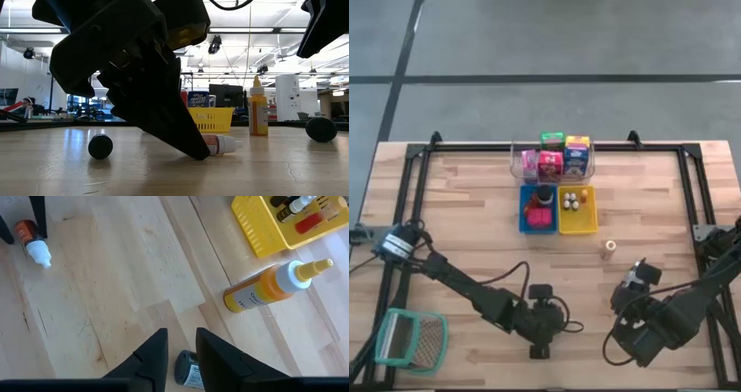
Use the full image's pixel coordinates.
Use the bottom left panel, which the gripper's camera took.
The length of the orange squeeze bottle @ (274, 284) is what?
close to 4.6 inches

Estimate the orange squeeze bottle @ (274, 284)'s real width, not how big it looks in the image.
Best guess: 1.3 inches.

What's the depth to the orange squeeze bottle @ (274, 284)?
It's about 7.2 inches away.

